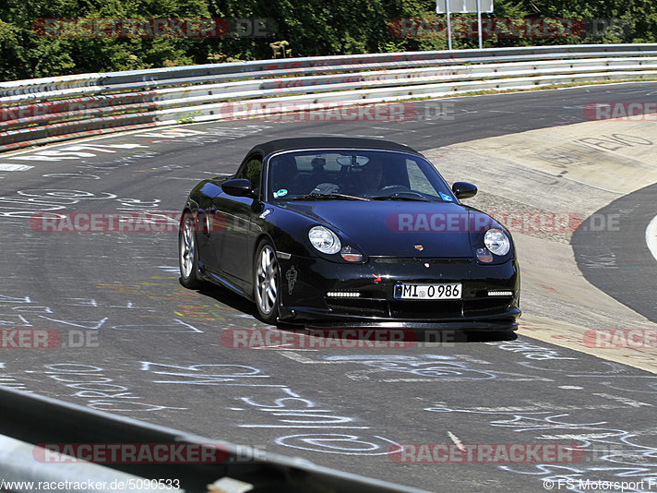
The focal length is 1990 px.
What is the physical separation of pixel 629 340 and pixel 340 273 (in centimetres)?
413

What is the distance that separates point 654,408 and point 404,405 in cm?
165

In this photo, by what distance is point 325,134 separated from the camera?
42470 millimetres

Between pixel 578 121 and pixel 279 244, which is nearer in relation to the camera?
pixel 279 244

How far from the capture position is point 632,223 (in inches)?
1272

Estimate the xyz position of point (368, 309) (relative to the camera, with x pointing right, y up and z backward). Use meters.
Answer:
(0.29, -0.46, -14.46)

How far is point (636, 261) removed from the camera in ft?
89.4

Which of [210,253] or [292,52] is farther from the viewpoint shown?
[292,52]

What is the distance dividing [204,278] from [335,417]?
759 centimetres

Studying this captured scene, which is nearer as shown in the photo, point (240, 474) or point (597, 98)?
point (240, 474)

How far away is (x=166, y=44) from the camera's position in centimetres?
5912

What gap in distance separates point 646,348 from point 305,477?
12404 mm

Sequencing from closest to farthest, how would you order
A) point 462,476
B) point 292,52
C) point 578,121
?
point 462,476 → point 578,121 → point 292,52

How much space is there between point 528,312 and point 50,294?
4.62m

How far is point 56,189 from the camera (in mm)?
30571

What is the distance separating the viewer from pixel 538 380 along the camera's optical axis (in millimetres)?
13016

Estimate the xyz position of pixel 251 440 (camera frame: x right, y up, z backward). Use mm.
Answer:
(-377, -951, -9737)

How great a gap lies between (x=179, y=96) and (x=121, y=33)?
11290 mm

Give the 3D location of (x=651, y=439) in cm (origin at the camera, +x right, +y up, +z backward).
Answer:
(171, -102, -1052)

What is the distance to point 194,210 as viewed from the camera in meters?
19.2

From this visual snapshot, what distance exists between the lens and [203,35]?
64.3m

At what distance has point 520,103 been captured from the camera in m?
54.8

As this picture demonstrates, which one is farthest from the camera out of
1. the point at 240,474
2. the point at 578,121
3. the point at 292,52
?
the point at 292,52
